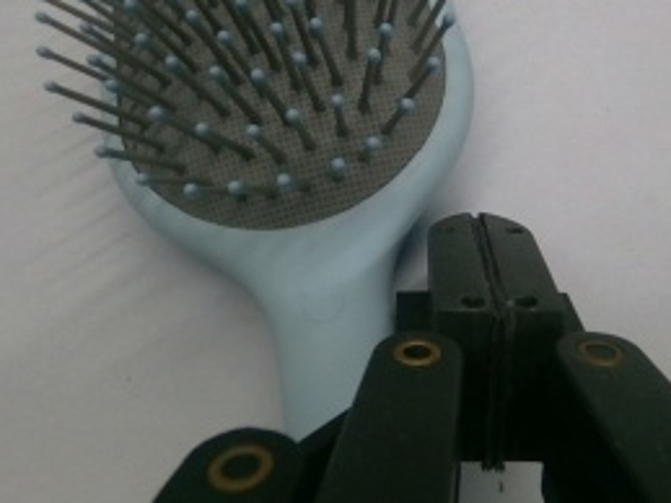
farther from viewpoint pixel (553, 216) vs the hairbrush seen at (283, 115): Pixel (553, 216)
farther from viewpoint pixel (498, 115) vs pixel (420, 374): Pixel (498, 115)
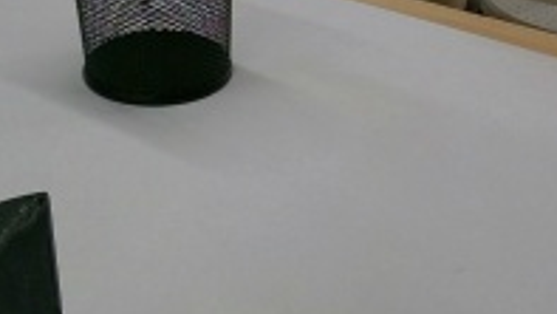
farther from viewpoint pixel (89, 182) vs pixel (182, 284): Pixel (89, 182)
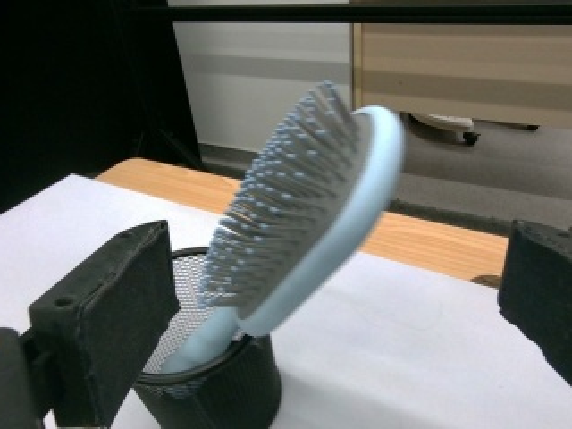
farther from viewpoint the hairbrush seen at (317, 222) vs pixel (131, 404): Pixel (131, 404)
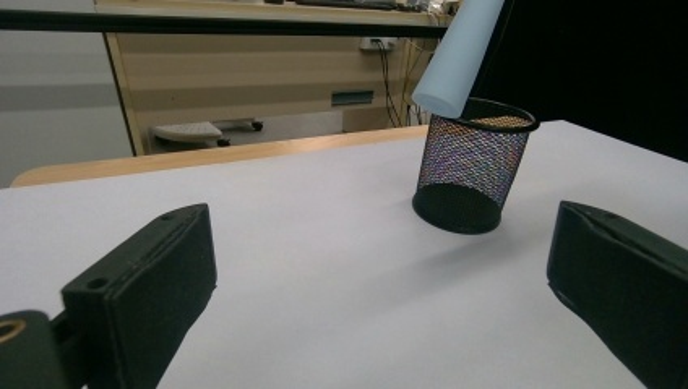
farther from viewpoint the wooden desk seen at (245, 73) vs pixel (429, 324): The wooden desk seen at (245, 73)
